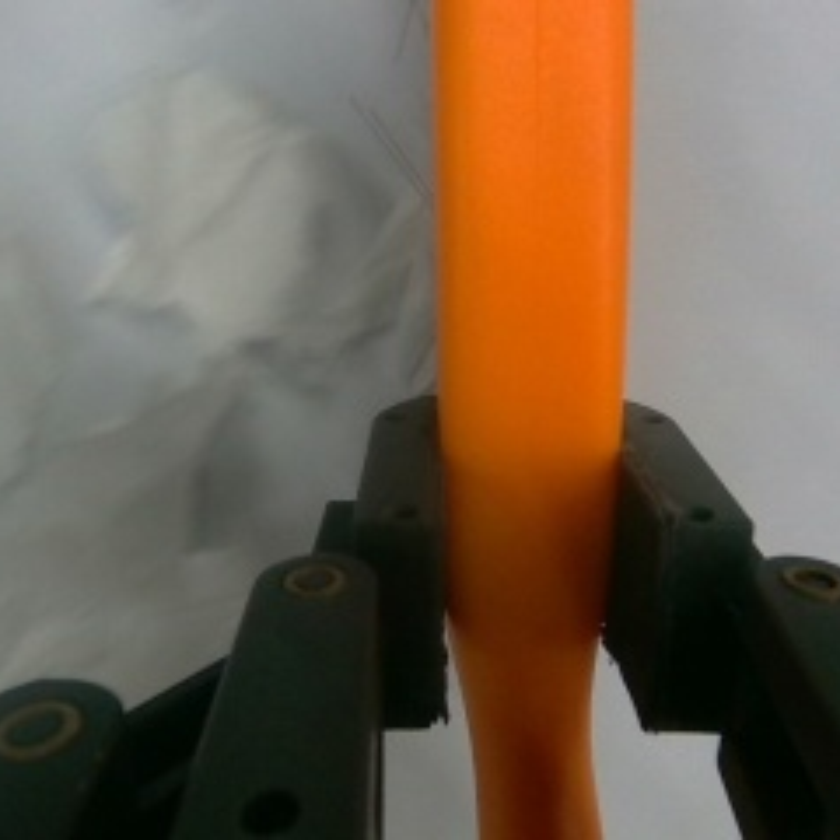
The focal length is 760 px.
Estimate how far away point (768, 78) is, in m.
0.17
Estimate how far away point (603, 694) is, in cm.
16.2
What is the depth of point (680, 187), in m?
0.16
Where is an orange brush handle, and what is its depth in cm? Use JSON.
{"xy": [530, 54], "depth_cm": 7.9}
